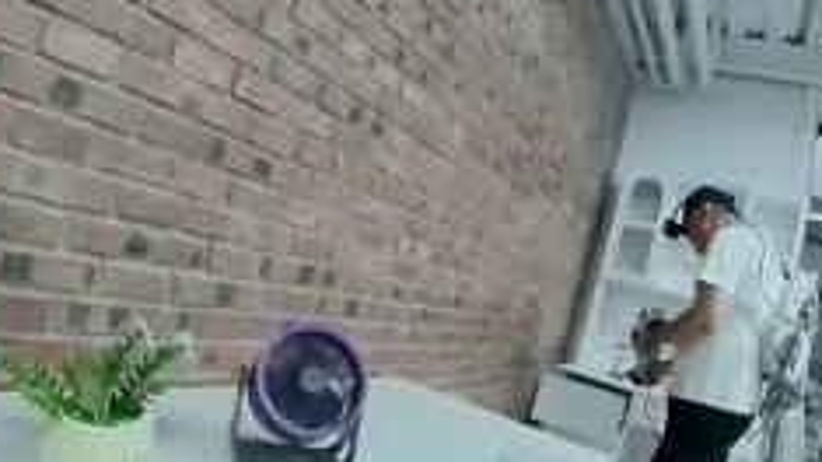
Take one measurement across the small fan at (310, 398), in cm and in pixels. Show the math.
Actual size ≈ 16.3 cm
Opposite edges: (238, 391), (363, 404)
Size in the image = √((363 − 238)² + (404 − 391)²) = 126 px
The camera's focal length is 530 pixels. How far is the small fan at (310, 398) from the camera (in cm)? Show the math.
Depth = focal length × actual size / size in the image = 530 × 16.3 / 126 = 68.6 cm
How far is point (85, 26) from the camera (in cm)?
55.9
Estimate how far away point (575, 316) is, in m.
2.98
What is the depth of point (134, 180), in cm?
68.4
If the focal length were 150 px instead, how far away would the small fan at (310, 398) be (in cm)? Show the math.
Depth = focal length × actual size / size in the image = 150 × 16.3 / 126 = 19.4 cm
